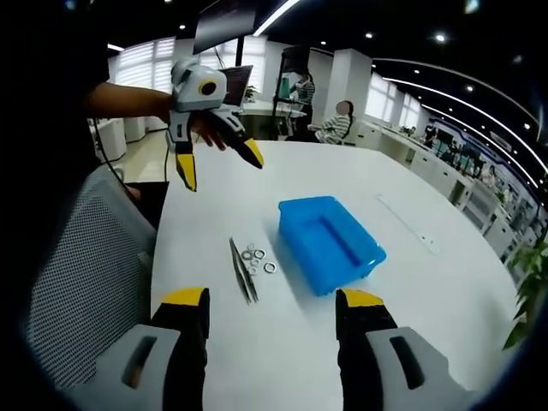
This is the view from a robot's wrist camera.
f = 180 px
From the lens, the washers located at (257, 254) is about 27.9 cm away.
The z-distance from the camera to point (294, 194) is 43.9 cm.
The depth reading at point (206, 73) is 18.1 cm.
